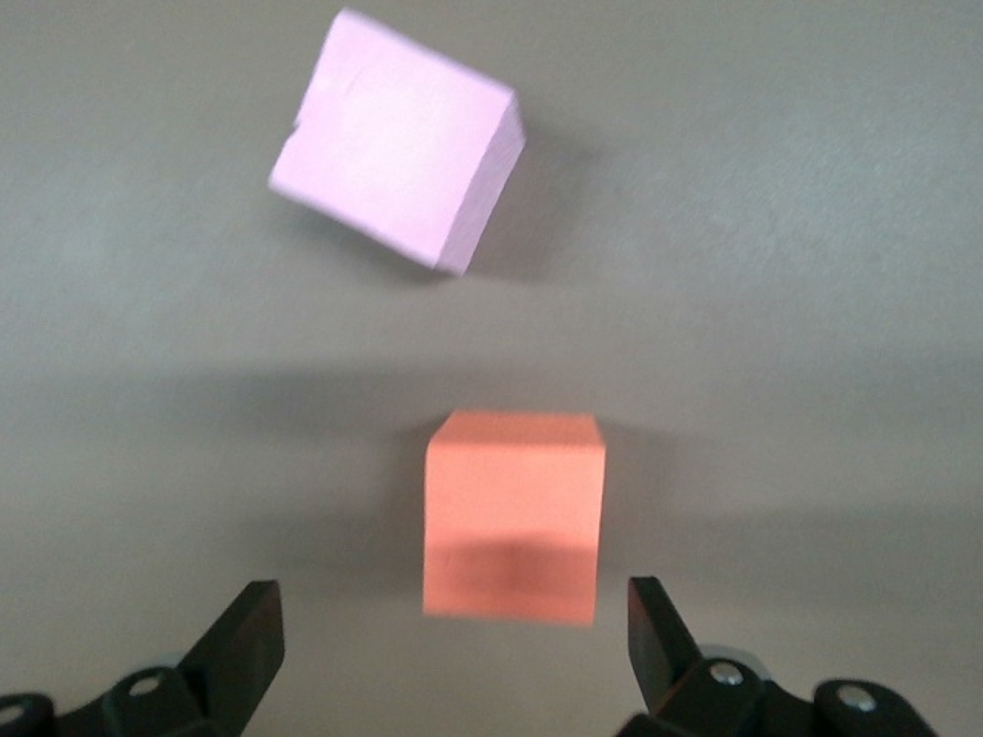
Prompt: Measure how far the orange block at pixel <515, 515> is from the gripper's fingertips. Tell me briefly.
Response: Distance is 0.042 m.

